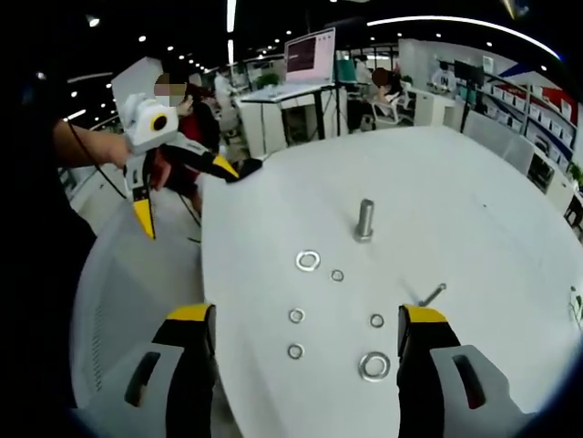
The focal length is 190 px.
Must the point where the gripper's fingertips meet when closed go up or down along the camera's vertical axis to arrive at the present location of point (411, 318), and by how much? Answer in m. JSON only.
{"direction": "up", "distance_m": 0.017}

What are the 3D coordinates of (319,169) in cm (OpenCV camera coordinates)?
(5.1, -12.9, 44.0)

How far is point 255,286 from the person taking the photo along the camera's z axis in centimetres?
24.5

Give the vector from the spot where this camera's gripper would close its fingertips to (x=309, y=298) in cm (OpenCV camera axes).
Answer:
(1.0, 2.9, 9.9)

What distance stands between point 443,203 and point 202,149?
17.68 inches

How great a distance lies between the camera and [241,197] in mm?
398

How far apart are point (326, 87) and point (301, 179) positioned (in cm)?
39.9

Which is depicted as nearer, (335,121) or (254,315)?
(254,315)

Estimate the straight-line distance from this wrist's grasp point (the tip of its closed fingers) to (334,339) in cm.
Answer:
9.5

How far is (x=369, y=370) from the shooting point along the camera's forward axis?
151mm

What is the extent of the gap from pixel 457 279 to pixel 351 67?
168.5cm

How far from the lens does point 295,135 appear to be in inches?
90.87

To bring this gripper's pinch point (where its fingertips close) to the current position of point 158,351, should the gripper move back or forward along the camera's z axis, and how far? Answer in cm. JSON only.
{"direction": "back", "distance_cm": 8.0}

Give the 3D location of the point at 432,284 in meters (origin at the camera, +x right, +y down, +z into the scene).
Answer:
(0.181, 0.081, 0.206)

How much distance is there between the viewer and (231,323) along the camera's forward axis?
209 mm

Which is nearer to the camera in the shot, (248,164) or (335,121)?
(248,164)

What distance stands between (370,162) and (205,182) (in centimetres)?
43.7

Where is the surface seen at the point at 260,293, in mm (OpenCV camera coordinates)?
(-48, 90, 238)

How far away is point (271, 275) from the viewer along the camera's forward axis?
0.256 metres

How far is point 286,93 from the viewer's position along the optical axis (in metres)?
0.523

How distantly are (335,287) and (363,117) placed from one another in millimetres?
2290

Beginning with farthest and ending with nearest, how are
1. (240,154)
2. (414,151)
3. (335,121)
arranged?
1. (240,154)
2. (335,121)
3. (414,151)

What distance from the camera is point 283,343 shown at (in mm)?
187

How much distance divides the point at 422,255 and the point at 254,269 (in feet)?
0.810

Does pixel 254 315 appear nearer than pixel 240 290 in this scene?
Yes

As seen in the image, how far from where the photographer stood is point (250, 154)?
233.5 cm

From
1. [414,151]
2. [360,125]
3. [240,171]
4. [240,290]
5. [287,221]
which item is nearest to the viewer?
[240,290]
